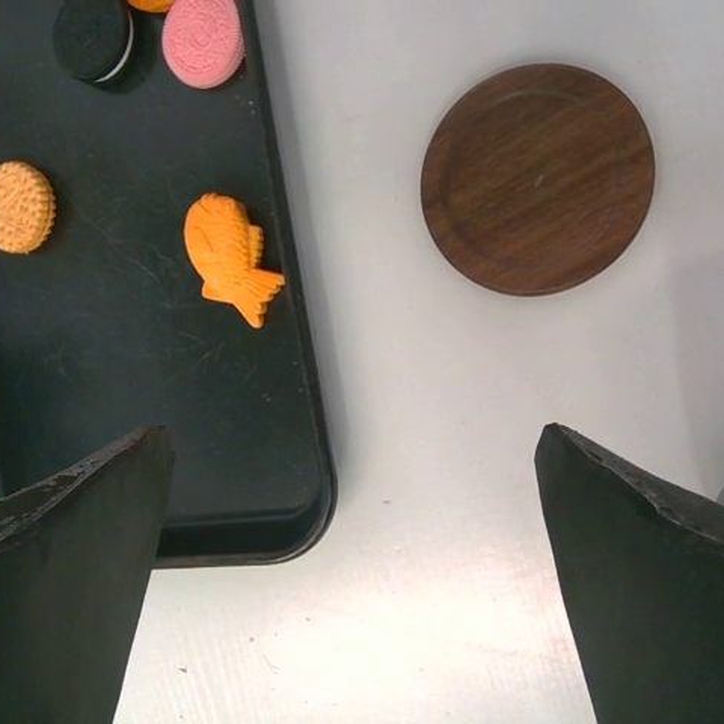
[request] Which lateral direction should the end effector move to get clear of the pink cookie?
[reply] Right.
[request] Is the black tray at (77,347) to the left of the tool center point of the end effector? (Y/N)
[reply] Y.
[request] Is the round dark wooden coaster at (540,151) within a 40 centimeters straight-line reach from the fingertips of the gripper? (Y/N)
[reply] Y.
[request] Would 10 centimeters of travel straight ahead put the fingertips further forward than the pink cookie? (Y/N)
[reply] N.
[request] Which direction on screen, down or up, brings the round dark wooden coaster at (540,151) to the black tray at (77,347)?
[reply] Down.
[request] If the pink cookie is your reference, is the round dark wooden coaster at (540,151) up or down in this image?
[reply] Down.
